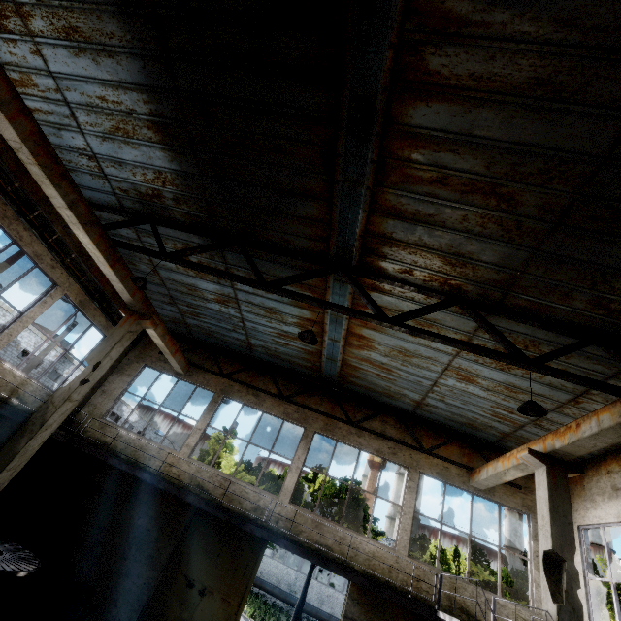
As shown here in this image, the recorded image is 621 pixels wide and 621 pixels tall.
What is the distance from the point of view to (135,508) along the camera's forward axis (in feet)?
34.8

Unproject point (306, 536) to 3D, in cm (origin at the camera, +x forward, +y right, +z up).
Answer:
(1017, -14, -739)

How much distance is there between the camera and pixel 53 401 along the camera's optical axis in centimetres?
830

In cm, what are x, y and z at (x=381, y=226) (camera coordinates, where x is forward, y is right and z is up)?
(664, 153, 180)

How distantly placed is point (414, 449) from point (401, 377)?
3.13 m

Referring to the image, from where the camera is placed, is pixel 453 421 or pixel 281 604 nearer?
pixel 453 421

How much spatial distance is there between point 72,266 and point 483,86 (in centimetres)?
1229

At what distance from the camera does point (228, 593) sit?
9.53 metres

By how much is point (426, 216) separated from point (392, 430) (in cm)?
904

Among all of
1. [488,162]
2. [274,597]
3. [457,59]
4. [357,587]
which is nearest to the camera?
[457,59]

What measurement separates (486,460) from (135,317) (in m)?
13.4

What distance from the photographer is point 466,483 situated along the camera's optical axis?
36.5 feet

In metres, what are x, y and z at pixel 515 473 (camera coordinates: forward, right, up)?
(9.03, 5.97, -4.76)

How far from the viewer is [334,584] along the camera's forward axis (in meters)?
27.4

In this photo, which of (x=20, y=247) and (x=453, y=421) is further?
(x=453, y=421)

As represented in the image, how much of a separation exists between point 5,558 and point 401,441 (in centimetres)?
1116

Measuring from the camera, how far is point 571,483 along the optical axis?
34.6ft

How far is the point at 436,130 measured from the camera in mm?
4949

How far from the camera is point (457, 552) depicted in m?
18.2

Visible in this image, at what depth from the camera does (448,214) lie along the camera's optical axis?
5.89 metres

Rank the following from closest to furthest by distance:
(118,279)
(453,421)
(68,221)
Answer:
(68,221) → (118,279) → (453,421)

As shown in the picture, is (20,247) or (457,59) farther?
(20,247)

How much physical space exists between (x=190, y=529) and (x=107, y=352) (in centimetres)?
659
